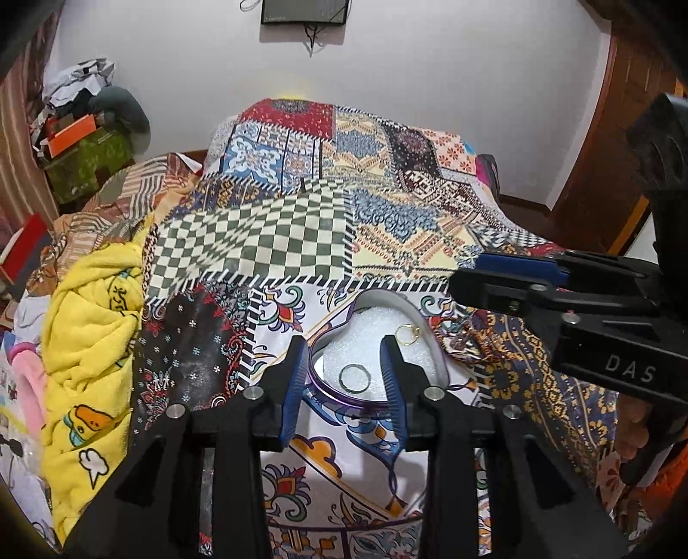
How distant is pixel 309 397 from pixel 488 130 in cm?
179.9

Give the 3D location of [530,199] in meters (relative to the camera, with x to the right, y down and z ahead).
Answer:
(1.541, -0.645, 1.738)

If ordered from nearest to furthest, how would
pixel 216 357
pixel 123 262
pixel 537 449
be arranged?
pixel 537 449, pixel 216 357, pixel 123 262

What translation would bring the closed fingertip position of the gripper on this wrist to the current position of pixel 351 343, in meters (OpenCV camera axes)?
(0.005, 0.015, 0.063)

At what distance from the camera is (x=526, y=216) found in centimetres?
169.4

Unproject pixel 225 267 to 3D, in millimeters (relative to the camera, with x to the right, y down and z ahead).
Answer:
(-109, -9, 225)

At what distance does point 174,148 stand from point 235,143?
118.5cm

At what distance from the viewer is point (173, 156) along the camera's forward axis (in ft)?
2.331

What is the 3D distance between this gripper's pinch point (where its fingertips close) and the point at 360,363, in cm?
5.9

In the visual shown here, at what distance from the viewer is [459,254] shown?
290mm

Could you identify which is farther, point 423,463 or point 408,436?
point 423,463

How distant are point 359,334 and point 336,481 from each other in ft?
0.367

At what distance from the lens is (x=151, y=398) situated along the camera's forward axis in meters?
0.199

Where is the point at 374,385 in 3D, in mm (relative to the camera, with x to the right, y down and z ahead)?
(20, 74, 169)

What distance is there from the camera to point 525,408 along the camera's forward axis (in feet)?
0.587

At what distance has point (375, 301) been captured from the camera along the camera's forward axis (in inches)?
8.62

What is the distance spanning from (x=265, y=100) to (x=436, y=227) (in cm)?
62.8

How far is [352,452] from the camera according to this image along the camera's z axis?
0.480ft

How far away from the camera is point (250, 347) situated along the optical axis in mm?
195

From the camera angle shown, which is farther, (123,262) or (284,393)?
(123,262)

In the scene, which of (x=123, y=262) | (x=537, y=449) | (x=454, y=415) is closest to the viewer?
(x=537, y=449)

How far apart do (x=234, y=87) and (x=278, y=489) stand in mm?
1540

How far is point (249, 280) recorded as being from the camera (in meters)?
0.235

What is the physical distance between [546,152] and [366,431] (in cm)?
221.3

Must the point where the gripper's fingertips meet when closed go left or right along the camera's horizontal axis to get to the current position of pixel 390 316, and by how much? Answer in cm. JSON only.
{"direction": "right", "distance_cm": 3.8}

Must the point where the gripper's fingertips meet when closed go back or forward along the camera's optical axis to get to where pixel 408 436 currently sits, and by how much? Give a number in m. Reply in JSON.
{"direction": "back", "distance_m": 0.067}

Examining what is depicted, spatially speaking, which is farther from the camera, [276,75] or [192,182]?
[276,75]
